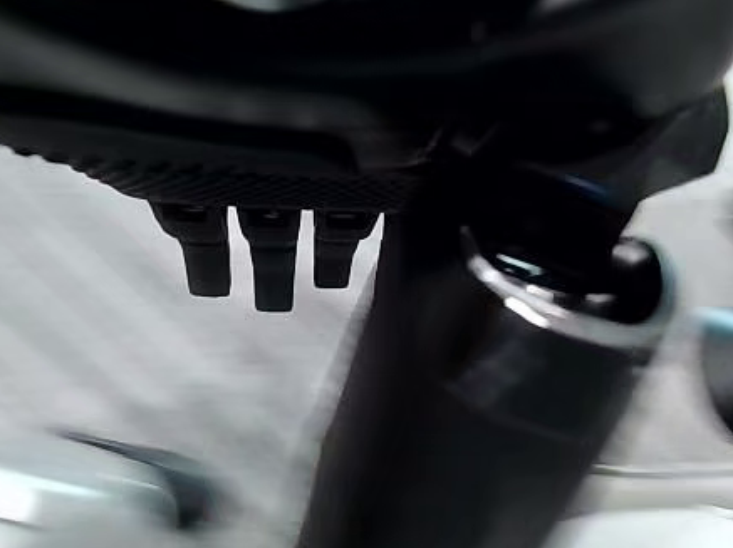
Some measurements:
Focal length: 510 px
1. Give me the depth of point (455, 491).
about 6 cm
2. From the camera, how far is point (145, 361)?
about 53 cm
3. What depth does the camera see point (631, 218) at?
about 6 cm
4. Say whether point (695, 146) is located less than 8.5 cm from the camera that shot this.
yes
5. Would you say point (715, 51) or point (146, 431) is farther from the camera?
point (146, 431)
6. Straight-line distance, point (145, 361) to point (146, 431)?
about 7 cm
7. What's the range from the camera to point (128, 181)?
about 7 cm
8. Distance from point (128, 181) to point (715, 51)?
about 7 cm
